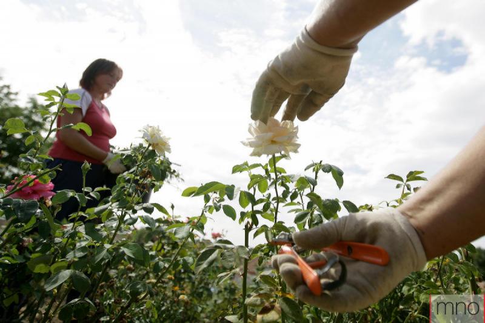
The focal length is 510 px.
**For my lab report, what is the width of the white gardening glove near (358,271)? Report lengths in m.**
0.123

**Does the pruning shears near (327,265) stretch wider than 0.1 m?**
no

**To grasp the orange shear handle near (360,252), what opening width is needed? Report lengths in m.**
0.023

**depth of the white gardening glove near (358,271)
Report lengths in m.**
0.692

